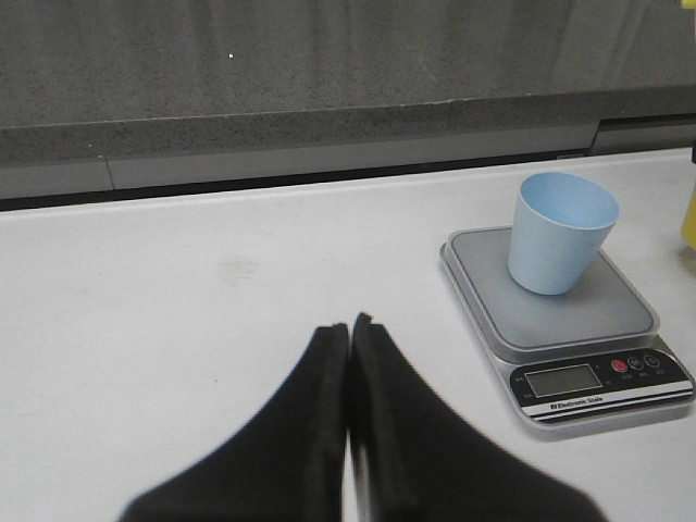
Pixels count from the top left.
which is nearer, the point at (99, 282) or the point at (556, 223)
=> The point at (556, 223).
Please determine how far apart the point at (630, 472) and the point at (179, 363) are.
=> 33.8 centimetres.
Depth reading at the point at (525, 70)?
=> 67.7 centimetres.
